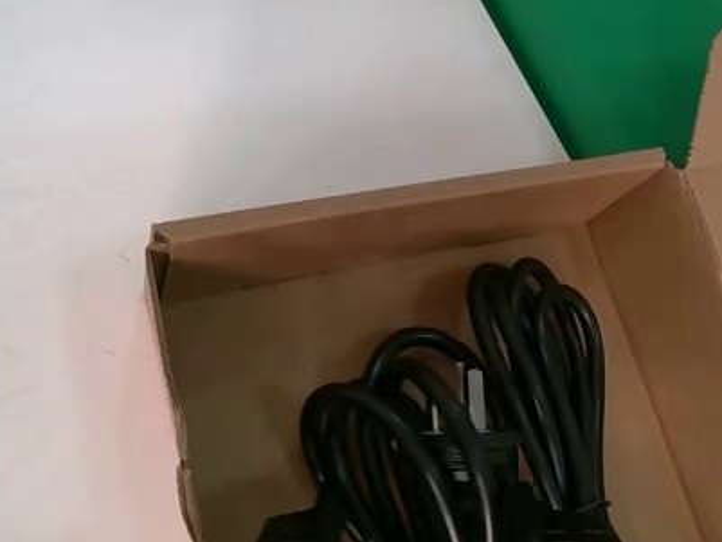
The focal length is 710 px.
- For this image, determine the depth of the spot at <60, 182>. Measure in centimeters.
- 22.8 cm
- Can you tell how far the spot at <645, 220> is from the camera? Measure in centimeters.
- 24.1 cm
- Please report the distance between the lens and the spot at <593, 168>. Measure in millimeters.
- 222 mm
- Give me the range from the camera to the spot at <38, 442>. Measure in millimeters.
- 202 mm
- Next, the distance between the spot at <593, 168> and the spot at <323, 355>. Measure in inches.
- 4.2 in
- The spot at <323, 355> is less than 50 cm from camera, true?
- yes
